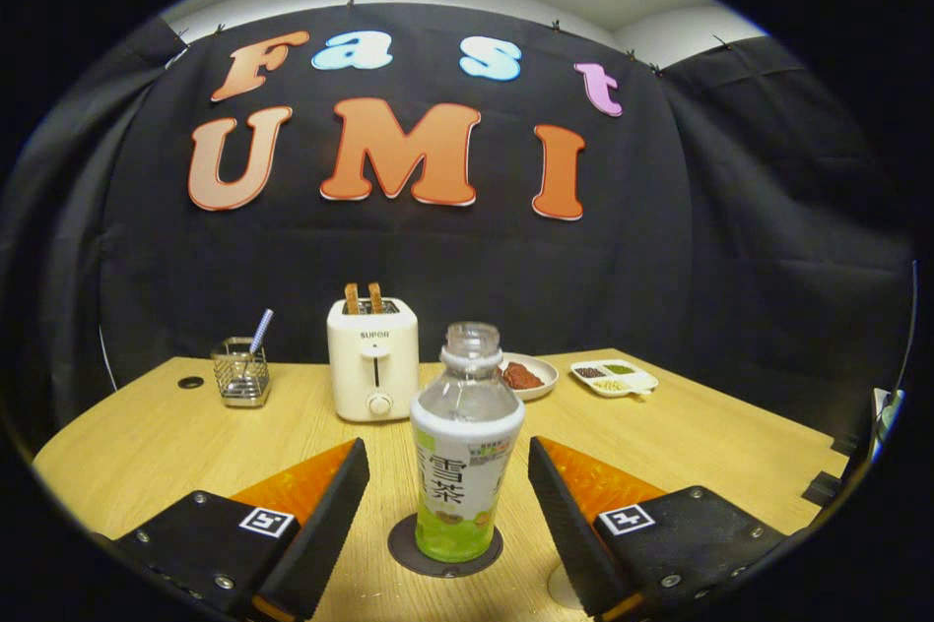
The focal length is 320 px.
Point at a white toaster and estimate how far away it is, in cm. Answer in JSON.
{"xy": [373, 339], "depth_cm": 37.4}
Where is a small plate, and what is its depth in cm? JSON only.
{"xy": [619, 373], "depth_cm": 52.4}
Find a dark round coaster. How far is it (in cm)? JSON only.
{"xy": [404, 550], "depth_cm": 16.1}
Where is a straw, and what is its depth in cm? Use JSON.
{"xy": [268, 314], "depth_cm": 46.2}
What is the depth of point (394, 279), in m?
0.66
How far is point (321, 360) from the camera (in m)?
0.66
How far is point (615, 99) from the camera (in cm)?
72.1
